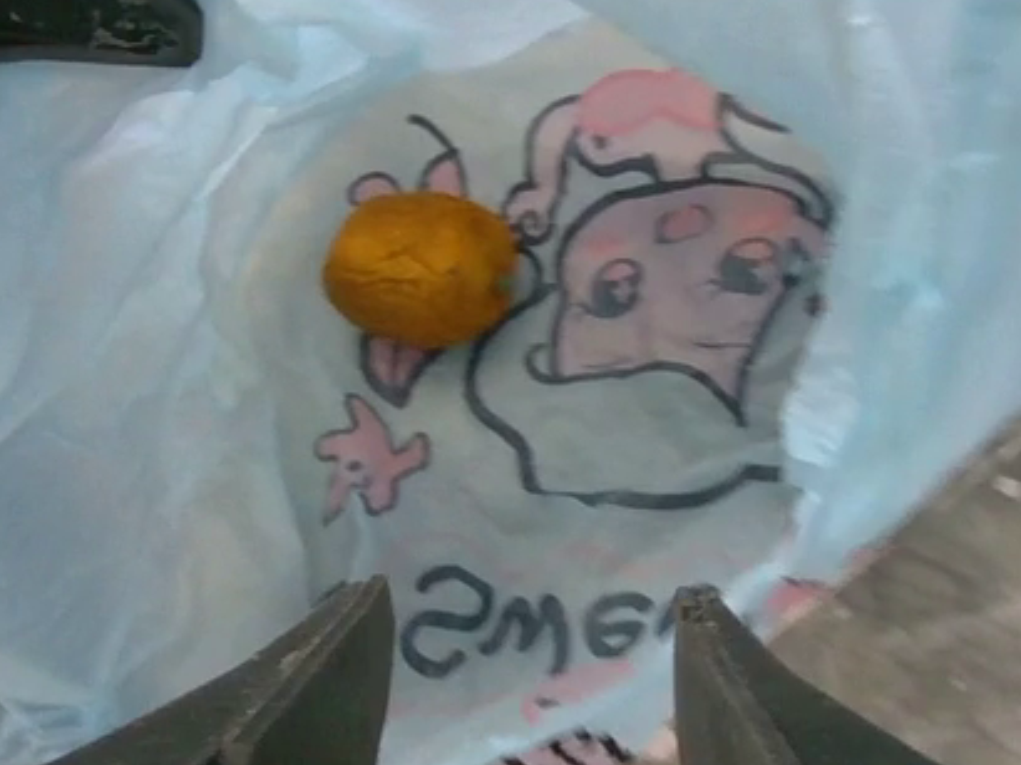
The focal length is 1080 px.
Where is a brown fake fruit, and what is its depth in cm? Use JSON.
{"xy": [421, 254], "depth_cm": 37.2}
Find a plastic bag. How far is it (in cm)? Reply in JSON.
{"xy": [105, 448], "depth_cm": 26.5}
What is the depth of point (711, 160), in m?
0.393
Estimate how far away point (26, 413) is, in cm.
23.9
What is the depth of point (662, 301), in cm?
37.4
